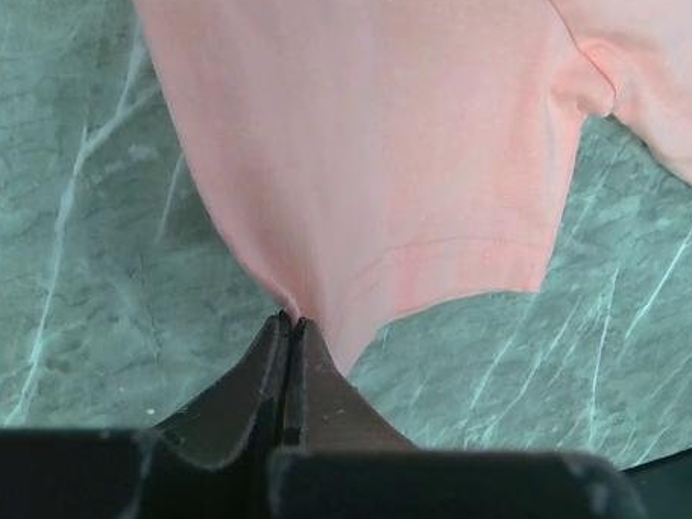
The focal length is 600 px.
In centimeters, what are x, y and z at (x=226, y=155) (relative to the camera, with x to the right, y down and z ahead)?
(-3.9, -3.4, 19.1)

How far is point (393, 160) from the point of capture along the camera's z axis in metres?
0.221

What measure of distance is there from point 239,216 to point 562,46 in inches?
5.52

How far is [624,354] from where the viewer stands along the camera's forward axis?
33.0 centimetres

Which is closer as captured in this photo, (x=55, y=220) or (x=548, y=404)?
(x=55, y=220)

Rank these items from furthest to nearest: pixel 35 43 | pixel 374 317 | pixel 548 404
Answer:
pixel 548 404 → pixel 374 317 → pixel 35 43

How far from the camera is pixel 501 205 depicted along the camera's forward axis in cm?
24.7

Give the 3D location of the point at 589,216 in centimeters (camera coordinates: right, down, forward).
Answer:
(11.1, -2.0, 27.6)

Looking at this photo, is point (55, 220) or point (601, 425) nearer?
point (55, 220)

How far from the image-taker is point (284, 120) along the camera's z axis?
197 millimetres

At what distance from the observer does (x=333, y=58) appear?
0.196 metres

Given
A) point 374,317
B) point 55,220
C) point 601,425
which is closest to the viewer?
point 55,220

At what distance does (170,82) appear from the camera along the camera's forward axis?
177mm

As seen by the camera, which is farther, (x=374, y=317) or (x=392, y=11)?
(x=374, y=317)

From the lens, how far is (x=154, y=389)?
8.54 inches

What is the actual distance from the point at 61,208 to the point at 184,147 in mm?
42

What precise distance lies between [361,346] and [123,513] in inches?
8.52

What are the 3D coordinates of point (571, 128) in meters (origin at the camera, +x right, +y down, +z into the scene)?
(0.092, -0.053, 0.245)

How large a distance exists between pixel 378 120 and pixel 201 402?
14.6cm

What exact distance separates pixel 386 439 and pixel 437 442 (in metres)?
0.231

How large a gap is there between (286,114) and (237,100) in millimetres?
17

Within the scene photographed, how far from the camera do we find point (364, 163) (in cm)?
21.6

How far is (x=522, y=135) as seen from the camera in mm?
237
